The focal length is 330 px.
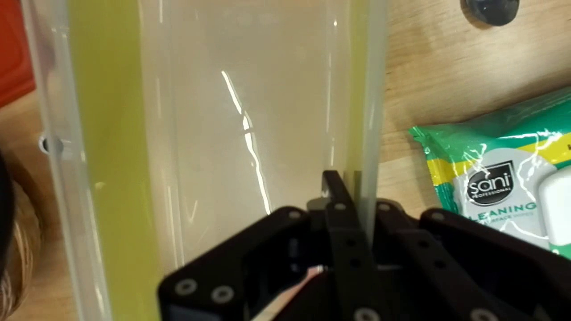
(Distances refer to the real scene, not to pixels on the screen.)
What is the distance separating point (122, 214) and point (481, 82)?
0.281 metres

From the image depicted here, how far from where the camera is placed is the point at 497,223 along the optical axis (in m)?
0.251

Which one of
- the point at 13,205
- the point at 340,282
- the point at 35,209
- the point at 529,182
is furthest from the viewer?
the point at 35,209

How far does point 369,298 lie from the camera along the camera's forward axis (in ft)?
0.243

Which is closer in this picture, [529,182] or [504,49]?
[529,182]

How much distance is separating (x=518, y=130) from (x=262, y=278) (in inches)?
8.40

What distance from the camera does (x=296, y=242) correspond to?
119mm

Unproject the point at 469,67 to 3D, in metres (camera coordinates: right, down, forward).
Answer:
(0.147, -0.075, 0.263)

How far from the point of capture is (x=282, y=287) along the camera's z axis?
0.387 feet

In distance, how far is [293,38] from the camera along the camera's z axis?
8.36 inches

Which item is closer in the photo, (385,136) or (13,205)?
(385,136)

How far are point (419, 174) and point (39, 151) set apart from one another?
41.4 centimetres

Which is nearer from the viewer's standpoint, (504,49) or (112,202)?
(112,202)

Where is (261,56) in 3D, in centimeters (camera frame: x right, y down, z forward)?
(-1.7, -6.9, 21.6)

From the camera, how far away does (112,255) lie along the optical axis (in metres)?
0.194

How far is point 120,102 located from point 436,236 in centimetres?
17.9

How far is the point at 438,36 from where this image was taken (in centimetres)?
26.1

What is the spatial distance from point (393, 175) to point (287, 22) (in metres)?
0.166

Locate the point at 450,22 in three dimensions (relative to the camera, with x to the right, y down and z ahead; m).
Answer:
(0.128, -0.109, 0.257)

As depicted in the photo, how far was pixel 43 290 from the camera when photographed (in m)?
0.445

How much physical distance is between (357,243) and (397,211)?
0.036 meters

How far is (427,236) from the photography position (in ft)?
0.335

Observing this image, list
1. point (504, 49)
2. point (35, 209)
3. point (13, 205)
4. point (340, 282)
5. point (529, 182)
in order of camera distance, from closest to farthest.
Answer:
point (340, 282)
point (529, 182)
point (504, 49)
point (13, 205)
point (35, 209)
